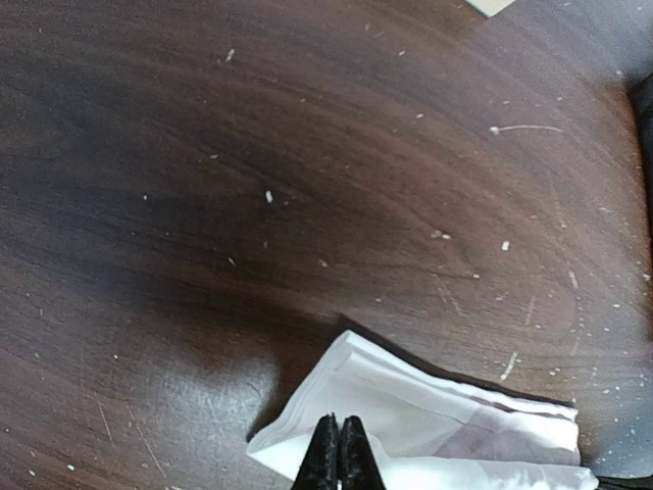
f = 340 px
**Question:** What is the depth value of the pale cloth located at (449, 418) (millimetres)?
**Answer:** Depth: 148 mm.

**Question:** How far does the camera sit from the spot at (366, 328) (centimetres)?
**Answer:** Estimated at 13.5 cm.

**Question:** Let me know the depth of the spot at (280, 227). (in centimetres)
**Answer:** It's roughly 12.4 cm from the lens.

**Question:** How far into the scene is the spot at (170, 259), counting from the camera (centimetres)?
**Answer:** Its depth is about 11.5 cm.

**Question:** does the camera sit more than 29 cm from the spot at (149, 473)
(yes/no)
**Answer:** No

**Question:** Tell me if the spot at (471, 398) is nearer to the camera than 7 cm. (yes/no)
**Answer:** No

